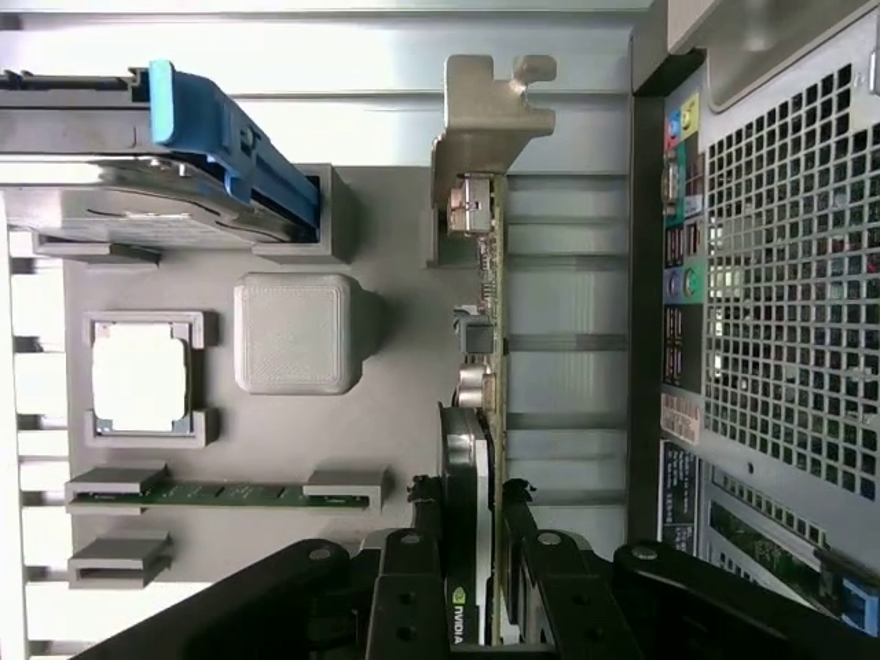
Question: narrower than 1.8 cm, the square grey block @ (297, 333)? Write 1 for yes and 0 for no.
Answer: 0

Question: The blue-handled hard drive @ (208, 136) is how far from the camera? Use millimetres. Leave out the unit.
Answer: 115

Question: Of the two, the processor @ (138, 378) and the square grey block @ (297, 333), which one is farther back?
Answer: processor

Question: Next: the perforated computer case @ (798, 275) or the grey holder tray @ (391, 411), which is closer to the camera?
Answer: perforated computer case

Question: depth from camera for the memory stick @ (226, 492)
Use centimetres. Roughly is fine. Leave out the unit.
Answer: 26

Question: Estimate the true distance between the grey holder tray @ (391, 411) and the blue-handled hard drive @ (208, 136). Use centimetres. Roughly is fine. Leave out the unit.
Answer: 18

